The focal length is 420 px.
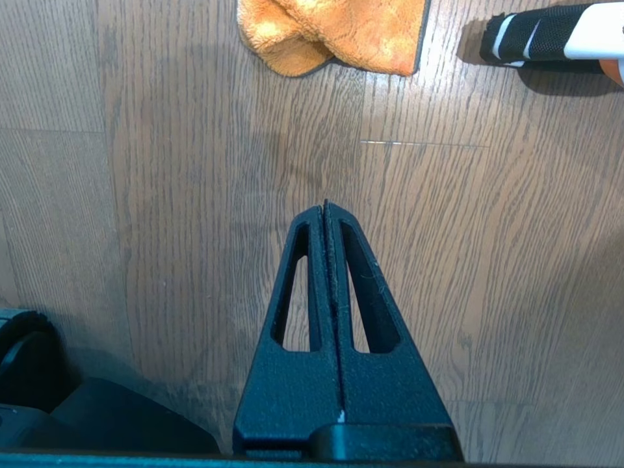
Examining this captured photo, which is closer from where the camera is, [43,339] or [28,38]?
[28,38]

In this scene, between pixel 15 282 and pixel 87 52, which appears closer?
pixel 87 52

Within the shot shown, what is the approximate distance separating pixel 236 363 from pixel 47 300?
235mm

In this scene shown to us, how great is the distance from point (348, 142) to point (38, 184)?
1.070 ft

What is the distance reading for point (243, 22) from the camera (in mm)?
332

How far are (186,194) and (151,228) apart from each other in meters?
0.057

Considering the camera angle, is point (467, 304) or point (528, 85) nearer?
point (528, 85)

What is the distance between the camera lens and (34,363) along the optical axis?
442mm

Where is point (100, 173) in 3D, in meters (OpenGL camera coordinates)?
(-0.219, 0.064, -0.422)

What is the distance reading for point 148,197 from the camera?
43.2 cm

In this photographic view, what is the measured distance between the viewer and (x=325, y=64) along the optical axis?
0.392 metres

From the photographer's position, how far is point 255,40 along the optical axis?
332mm

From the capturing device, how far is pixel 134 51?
1.251 ft

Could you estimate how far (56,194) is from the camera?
430 millimetres

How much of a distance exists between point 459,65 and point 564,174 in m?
0.157

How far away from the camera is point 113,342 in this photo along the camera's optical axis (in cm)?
49.7

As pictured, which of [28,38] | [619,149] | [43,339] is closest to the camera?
[28,38]

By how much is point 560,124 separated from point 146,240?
437 mm

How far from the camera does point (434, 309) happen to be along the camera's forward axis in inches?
19.18

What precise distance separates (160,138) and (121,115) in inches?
1.68

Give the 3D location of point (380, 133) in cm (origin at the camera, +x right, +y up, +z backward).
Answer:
(6.6, 9.9, -41.6)

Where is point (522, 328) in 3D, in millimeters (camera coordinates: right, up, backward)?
(243, -109, -497)

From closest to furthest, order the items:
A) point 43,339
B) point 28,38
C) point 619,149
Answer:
point 28,38, point 619,149, point 43,339
